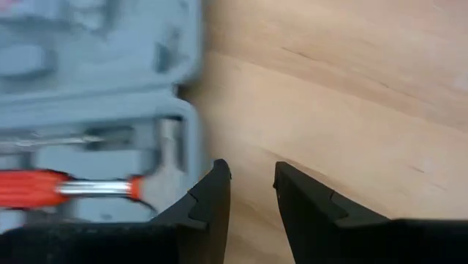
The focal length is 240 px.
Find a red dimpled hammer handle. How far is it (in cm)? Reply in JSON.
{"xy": [28, 186], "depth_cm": 14.3}
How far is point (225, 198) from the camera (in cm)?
8.3
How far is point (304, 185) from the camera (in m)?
0.08
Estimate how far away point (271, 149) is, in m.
0.13
